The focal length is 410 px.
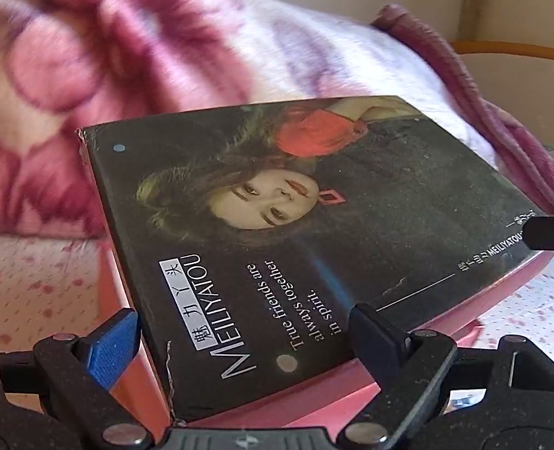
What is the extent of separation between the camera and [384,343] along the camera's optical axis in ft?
0.373

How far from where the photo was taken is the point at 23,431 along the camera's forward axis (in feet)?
0.177

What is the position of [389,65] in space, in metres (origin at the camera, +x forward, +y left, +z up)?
(0.701, -0.211, 0.292)

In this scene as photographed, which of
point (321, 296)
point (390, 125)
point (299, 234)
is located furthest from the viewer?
point (390, 125)

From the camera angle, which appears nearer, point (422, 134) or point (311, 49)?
point (422, 134)

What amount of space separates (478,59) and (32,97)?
159.3cm

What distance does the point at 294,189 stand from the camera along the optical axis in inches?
8.20

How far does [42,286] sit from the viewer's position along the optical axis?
0.392m

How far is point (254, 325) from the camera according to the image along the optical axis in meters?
0.146

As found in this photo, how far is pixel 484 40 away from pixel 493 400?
1860 millimetres

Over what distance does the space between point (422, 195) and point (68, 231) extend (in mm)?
419

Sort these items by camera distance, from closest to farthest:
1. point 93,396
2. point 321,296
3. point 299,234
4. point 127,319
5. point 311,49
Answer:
point 93,396 < point 127,319 < point 321,296 < point 299,234 < point 311,49

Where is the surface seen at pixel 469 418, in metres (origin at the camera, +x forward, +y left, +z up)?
(0.064, -0.036, -0.036)

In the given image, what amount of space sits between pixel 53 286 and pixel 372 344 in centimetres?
39.0

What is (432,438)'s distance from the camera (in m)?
0.060

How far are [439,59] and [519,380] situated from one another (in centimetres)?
91.0

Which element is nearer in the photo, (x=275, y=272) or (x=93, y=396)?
(x=93, y=396)

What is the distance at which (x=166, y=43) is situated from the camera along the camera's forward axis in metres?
0.462

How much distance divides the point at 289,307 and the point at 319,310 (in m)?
0.012

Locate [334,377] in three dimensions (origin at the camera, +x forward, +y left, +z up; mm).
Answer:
(134, -20, -52)

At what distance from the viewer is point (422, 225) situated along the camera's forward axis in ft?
0.669

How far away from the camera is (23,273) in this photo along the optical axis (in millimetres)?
402

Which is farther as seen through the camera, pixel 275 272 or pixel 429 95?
pixel 429 95
